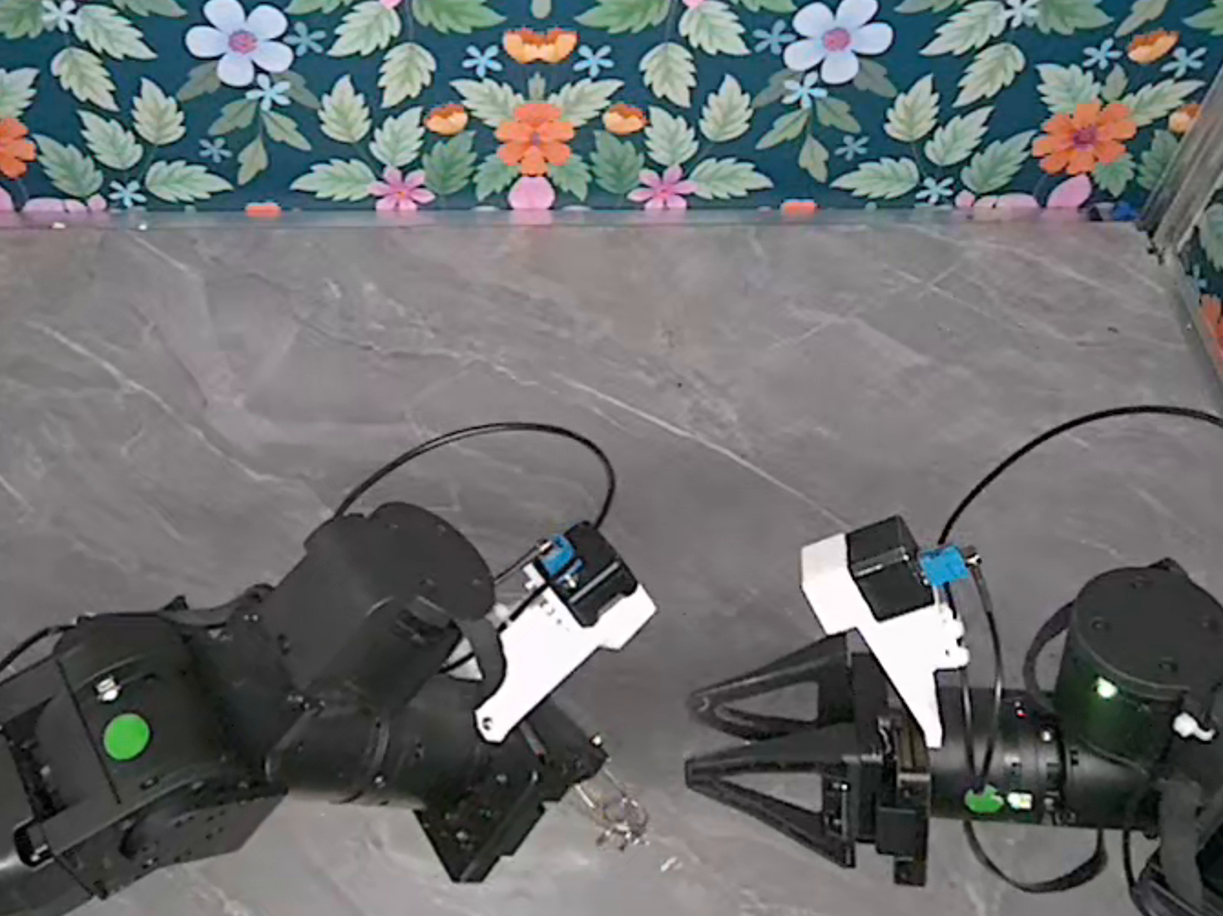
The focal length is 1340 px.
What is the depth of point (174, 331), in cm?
115.9
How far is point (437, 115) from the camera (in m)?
1.181
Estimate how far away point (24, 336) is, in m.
1.155
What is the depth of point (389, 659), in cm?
47.9
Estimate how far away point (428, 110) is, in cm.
118.0
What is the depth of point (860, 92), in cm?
115.9
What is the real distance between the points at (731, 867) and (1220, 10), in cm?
79.3
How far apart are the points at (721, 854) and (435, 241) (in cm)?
58.8
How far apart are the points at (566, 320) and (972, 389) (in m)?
0.343
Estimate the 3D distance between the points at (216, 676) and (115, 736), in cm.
5.6
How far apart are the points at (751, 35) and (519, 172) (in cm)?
24.1
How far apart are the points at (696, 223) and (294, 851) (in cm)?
66.4
